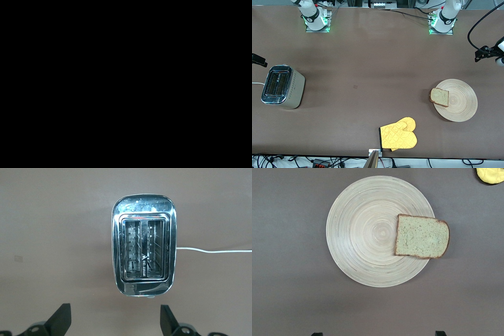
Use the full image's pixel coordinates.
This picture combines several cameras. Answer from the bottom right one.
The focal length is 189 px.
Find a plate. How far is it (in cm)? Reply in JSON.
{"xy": [364, 237], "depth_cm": 54.3}
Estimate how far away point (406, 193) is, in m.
0.505
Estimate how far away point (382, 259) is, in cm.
55.1
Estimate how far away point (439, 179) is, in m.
0.530
